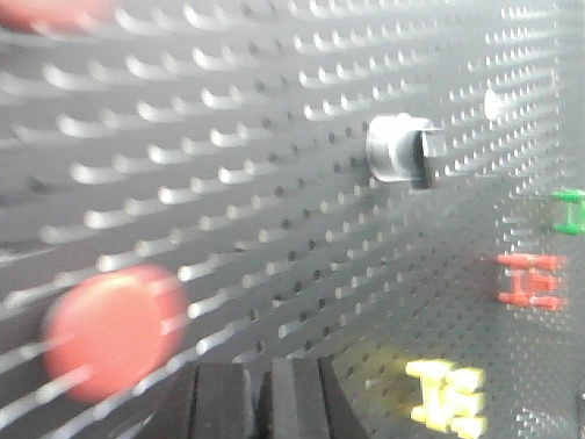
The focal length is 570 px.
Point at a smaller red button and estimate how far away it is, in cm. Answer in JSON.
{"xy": [115, 330], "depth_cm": 18.5}
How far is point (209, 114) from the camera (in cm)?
23.1
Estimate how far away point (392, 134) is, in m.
0.31
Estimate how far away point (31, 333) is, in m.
0.18
